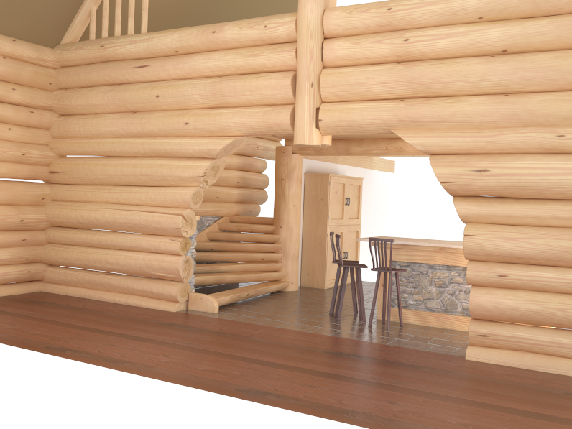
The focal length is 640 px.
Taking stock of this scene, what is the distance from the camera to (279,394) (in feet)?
19.6

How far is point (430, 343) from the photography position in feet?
27.9

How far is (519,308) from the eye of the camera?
748 cm

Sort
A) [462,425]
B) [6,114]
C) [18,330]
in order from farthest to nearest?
[6,114] > [18,330] > [462,425]

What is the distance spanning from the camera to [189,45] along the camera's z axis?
32.6ft

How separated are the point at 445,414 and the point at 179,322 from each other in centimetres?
458

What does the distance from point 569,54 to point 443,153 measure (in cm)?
178

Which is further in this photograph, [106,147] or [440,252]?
[106,147]

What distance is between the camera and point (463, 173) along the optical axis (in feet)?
25.5

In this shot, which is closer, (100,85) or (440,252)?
(440,252)

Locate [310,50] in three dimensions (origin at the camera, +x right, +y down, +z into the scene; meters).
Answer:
(0.34, -2.25, 8.76)

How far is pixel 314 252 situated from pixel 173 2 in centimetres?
584

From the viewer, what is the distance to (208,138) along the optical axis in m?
9.75

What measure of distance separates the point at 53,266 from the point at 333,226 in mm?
5652

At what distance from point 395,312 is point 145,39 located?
5945 mm

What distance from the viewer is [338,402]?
5.84 metres

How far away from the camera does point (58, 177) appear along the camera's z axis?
11.4 meters

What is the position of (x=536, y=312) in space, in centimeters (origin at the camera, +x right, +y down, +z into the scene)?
(285, 112, 739)

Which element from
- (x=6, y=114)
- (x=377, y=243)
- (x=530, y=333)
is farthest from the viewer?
(x=6, y=114)

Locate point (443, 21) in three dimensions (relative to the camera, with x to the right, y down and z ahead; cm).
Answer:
(197, -242, 806)

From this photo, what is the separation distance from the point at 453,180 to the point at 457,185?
8 cm

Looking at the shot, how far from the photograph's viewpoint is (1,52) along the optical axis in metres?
10.4

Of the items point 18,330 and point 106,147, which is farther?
point 106,147
